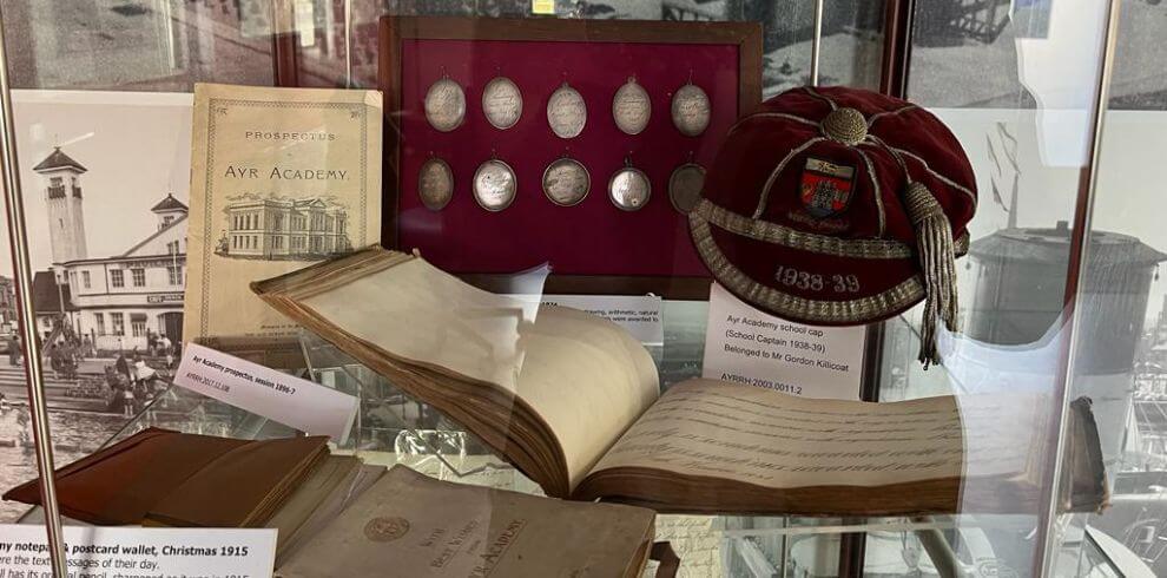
The real-world width of the red velvet school cap at (838, 210) is close to 7.0 inches.
The span of the cap tassel at (933, 267) along its longest direction is 4.6 inches.
The estimated width of the cap tassel at (933, 267) is 0.9 inches.
